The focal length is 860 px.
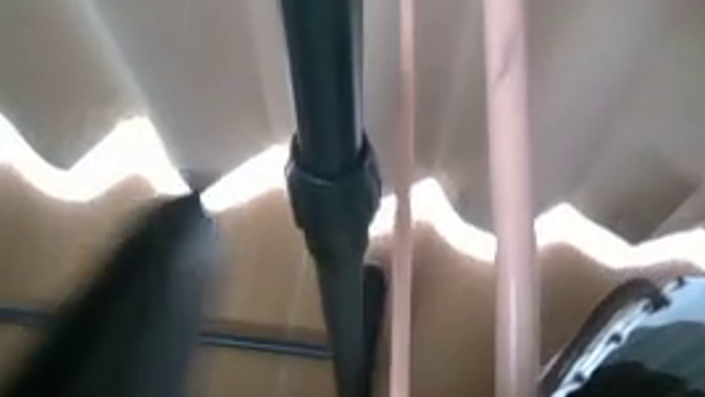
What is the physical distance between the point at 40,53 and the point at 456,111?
39.3cm

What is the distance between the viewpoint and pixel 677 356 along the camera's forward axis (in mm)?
824

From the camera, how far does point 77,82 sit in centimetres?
89.5

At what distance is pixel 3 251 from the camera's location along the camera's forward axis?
1029mm

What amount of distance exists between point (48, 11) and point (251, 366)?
437 millimetres

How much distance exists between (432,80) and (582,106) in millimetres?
157

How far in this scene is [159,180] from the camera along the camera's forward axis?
106.3 cm

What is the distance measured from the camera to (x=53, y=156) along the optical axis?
3.327 ft

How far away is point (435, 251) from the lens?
1.04m

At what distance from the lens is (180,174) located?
3.466 feet

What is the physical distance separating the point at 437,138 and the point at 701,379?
377mm

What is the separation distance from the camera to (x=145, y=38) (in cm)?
75.8

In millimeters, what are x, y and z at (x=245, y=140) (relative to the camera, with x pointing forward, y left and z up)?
(963, 113, 61)

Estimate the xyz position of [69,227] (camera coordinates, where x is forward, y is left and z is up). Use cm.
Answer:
(103.6, 32.4, -3.6)

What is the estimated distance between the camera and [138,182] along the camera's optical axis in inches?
41.54

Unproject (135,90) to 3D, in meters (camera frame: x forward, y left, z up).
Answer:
(0.860, 0.205, 0.102)
